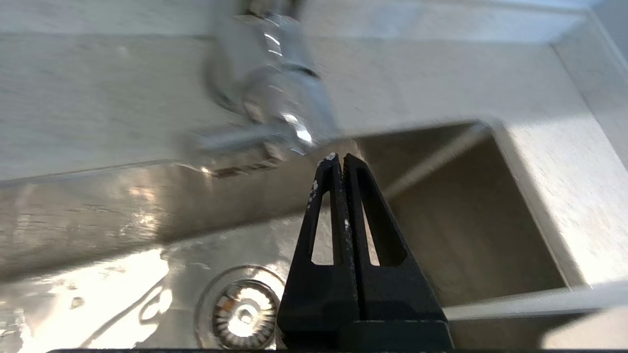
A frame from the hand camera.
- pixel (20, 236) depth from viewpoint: 23.7 centimeters
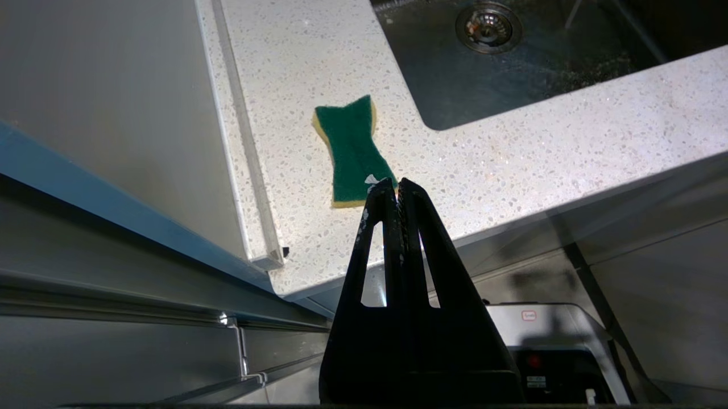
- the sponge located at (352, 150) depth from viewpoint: 32.0 centimeters
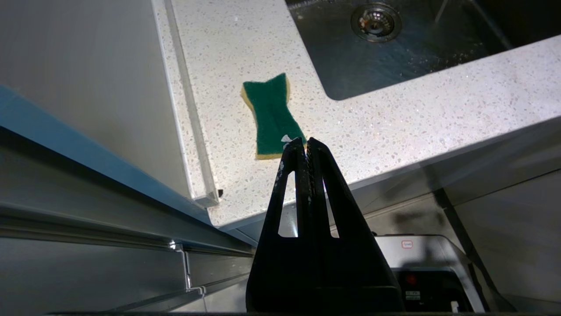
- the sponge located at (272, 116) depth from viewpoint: 31.9 centimeters
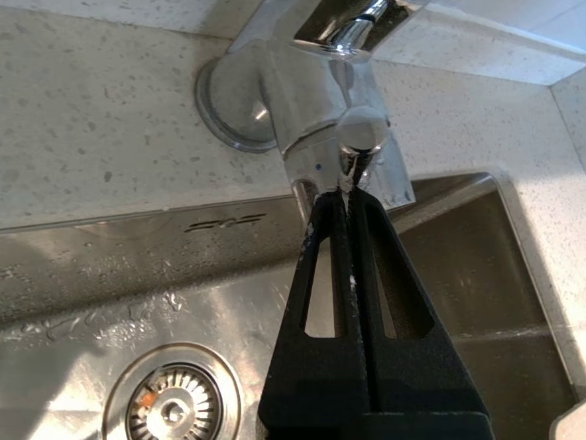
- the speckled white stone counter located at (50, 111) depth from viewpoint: 18.2 centimeters
